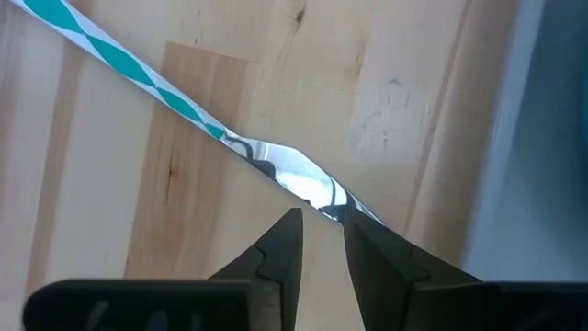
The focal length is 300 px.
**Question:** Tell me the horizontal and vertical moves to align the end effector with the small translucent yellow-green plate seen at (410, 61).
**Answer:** can't see any small translucent yellow-green plate

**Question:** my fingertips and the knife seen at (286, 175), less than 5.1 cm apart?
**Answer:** yes

